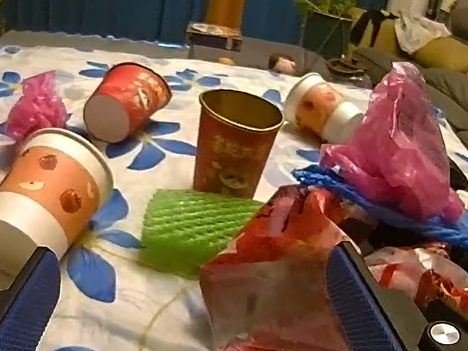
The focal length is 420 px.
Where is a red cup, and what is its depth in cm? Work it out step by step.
Position in the image: (126, 106)
Opposite edges: (100, 81), (145, 125)
Apparent size = √((145 − 100)² + (125 − 81)²) = 63 px
True size ≈ 6.3 cm
Distance = focal length × true size ÷ apparent size = 420 × 6.3 ÷ 63 = 42.0 cm
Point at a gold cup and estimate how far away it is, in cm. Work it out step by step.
Position in the image: (237, 144)
Opposite edges: (198, 137), (271, 149)
Apparent size = √((271 − 198)² + (149 − 137)²) = 74 px
True size ≈ 5.7 cm
Distance = focal length × true size ÷ apparent size = 420 × 5.7 ÷ 74 = 32.4 cm
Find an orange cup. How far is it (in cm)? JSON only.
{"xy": [48, 195], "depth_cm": 23.7}
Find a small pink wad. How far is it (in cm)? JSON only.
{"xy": [37, 106], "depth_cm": 35.2}
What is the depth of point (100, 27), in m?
3.298
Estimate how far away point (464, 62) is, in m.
2.104
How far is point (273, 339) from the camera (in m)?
0.208
